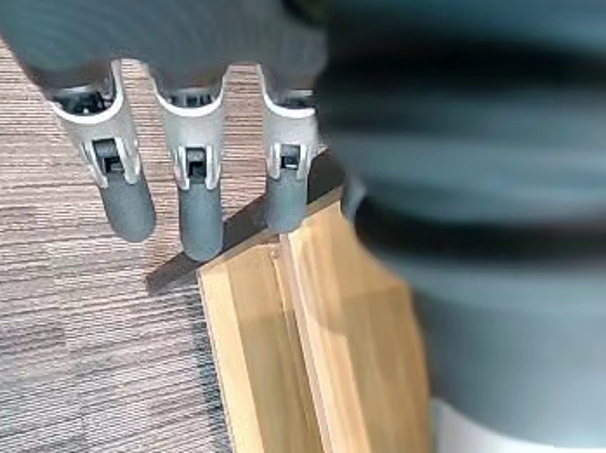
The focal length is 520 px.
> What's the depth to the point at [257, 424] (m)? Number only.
0.498
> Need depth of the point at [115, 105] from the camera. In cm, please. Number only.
12.9
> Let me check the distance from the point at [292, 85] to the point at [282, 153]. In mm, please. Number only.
35
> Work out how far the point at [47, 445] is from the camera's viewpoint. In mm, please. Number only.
475
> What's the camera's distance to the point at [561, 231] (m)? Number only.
0.052
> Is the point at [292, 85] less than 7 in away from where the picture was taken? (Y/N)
Y.
